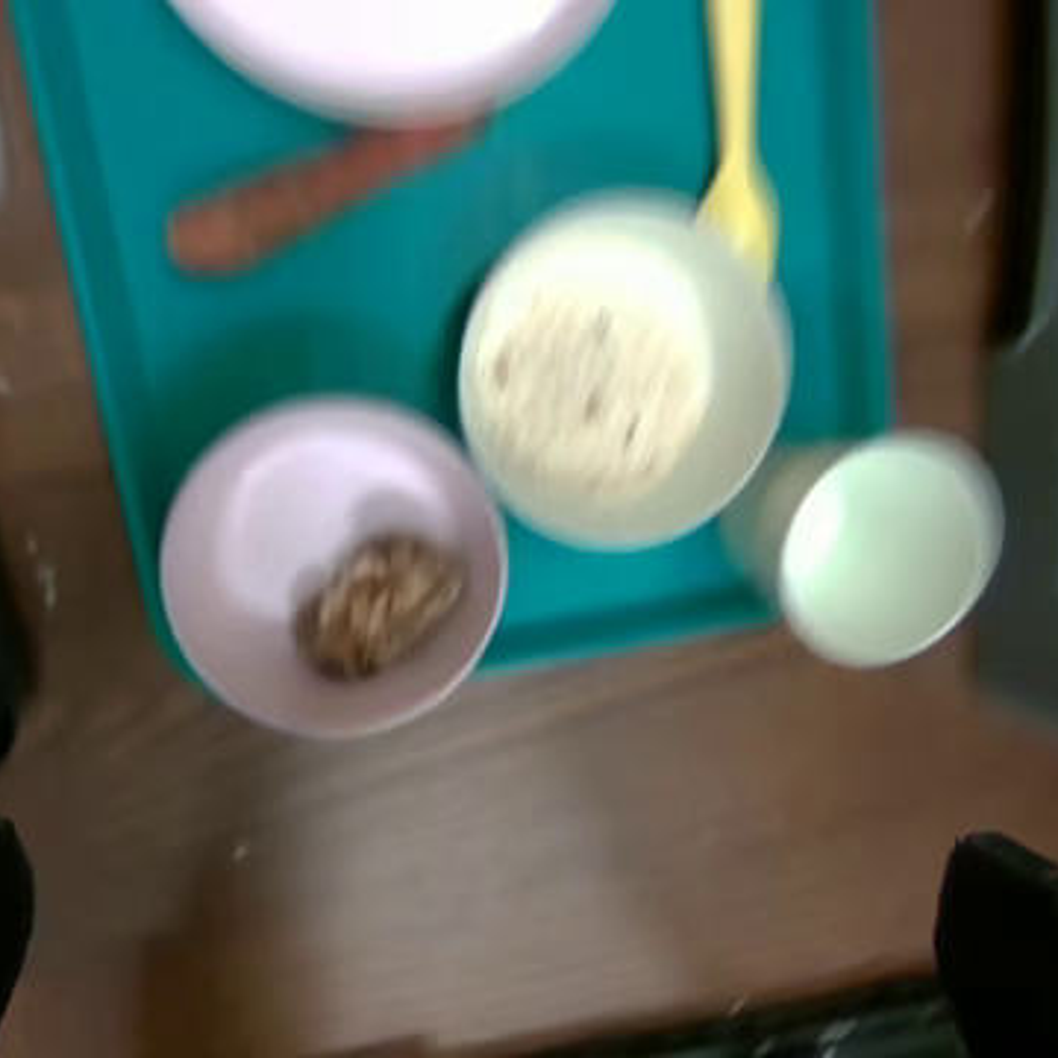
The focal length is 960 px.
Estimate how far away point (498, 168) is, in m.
0.357
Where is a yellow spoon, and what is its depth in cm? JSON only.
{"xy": [742, 204], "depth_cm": 36.3}
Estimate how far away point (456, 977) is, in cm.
43.0
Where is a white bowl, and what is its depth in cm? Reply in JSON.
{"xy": [624, 239], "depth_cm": 35.0}
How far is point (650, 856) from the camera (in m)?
0.432
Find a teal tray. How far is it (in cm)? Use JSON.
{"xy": [339, 321], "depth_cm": 36.0}
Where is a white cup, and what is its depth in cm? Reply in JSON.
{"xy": [859, 524], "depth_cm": 33.3}
